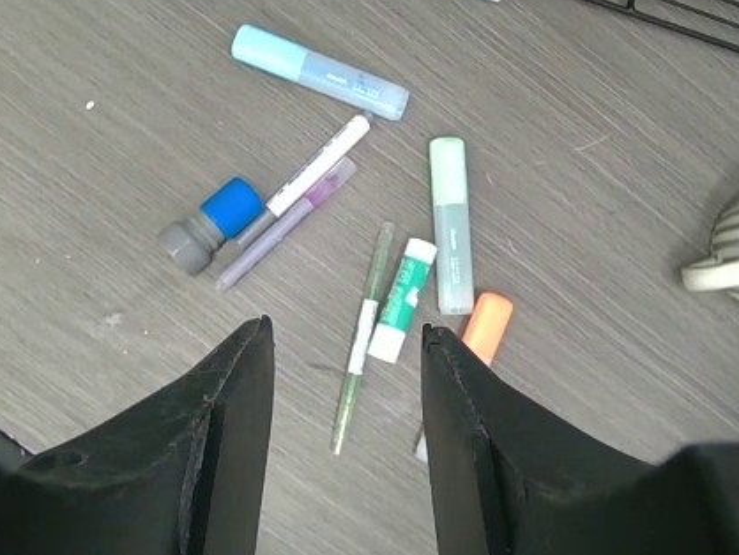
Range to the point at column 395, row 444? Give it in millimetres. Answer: Looks like 458 mm.
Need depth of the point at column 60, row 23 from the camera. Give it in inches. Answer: About 17.0 in from the camera.
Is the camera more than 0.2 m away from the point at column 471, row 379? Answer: Nope.
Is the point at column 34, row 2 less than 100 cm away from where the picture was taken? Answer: Yep.
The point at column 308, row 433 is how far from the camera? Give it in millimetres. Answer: Somewhere near 449 mm.
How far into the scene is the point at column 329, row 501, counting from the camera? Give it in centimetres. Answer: Roughly 45.0 cm from the viewpoint.
